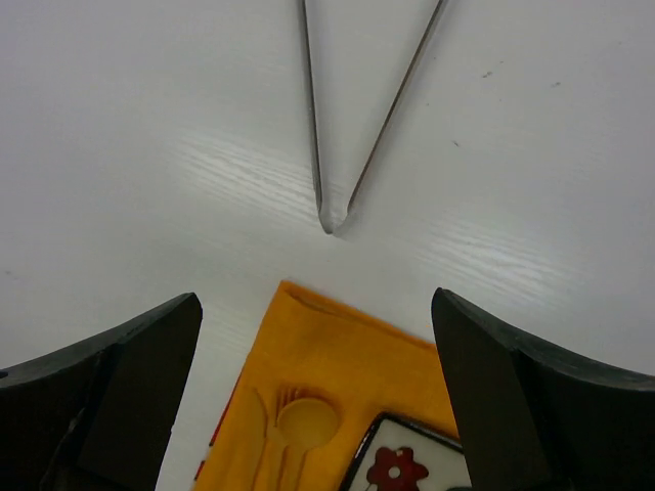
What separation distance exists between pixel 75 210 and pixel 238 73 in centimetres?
16.3

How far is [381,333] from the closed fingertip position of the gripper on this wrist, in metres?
0.138

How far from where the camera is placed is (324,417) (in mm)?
277

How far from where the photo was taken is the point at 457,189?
0.894 feet

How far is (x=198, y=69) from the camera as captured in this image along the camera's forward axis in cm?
29.4

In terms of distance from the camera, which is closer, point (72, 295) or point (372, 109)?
point (372, 109)

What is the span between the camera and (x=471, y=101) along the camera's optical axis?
0.271 meters

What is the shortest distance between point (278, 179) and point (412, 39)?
0.437ft

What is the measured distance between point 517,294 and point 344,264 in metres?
0.117

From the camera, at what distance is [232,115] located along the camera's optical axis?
0.954 feet

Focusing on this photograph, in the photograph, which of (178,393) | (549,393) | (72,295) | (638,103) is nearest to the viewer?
(549,393)

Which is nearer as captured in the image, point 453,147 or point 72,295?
point 453,147

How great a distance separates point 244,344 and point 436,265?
0.147 meters

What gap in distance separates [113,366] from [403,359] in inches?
8.44

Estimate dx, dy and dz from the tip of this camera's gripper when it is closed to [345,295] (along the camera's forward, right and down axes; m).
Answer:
(0.133, 0.016, 0.013)

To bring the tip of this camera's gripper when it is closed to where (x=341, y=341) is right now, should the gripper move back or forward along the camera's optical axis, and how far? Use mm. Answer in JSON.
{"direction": "forward", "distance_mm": 128}

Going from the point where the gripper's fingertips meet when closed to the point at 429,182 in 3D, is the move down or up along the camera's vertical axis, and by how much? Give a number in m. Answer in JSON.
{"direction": "up", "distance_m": 0.064}

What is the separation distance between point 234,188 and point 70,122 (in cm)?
14.2

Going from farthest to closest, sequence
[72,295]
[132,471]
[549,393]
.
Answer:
[72,295]
[132,471]
[549,393]

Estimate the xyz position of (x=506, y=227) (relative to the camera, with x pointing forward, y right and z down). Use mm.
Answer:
(269, 118, -14)

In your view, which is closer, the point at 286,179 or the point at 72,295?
the point at 286,179

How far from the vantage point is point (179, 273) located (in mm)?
297

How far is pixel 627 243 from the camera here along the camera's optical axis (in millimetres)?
260

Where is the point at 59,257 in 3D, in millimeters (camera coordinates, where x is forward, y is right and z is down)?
(309, -208, 7)

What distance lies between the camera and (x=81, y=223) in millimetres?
306

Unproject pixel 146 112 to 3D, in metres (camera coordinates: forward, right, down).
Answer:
(0.299, -0.136, -0.102)

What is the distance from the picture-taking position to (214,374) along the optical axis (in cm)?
29.4
